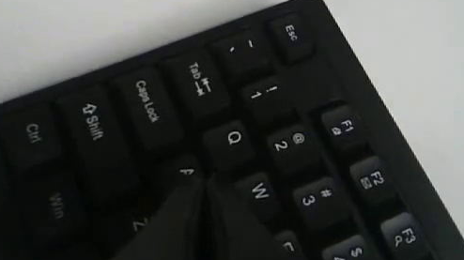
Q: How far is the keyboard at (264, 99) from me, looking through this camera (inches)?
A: 6.2 in
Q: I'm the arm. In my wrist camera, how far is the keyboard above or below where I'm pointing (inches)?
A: up by 0.8 in
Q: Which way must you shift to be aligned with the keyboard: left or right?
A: right
